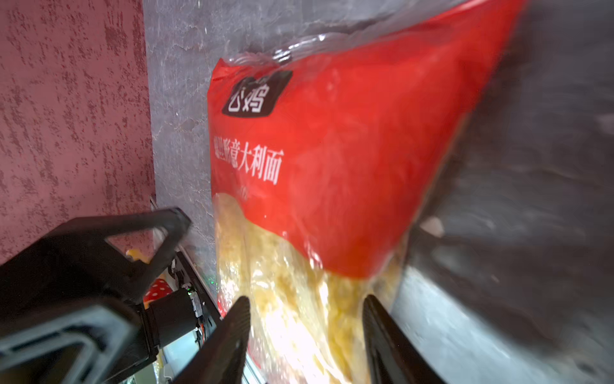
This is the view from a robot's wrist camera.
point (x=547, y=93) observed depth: 71 millimetres.
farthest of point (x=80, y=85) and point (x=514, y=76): Point (x=80, y=85).
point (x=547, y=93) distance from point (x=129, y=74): 589 millimetres.
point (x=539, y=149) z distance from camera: 74 millimetres.
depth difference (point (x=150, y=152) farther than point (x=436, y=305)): 400 millimetres.
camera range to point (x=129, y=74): 432 millimetres.
